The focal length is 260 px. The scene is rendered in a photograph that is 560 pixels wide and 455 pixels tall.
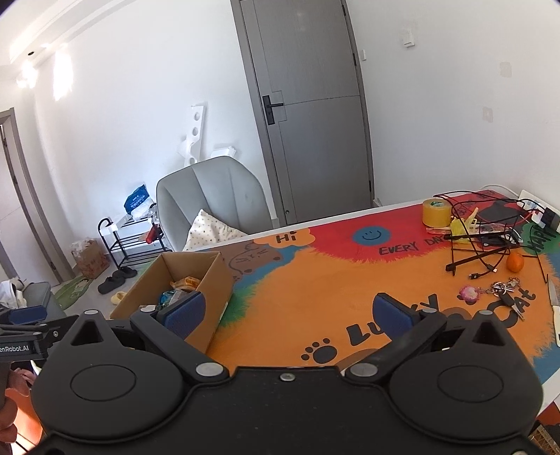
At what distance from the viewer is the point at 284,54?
1654 mm

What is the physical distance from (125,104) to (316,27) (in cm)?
163.6

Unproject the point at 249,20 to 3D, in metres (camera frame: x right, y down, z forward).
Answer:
(-0.245, -1.552, 1.503)

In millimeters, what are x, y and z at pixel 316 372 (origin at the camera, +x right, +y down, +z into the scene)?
(9, 35, 56)

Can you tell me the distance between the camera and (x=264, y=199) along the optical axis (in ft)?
3.691

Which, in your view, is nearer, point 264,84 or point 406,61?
point 406,61

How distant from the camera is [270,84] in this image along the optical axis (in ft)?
5.765

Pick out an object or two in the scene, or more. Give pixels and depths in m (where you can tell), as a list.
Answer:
- bright printed mat (315, 281): 0.511 m
- box (206, 281): 0.411 m
- knife (558, 315)

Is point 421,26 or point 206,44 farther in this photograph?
point 206,44

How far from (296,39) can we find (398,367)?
212.1 cm

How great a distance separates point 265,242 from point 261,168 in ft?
4.837

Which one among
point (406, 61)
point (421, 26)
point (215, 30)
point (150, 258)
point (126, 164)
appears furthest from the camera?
point (150, 258)

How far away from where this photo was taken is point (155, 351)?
6.6cm

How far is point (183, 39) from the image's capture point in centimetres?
154.0

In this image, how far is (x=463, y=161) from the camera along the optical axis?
872 mm

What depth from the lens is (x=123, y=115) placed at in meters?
1.765

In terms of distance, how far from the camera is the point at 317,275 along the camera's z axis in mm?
524

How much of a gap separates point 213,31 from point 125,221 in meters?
1.727
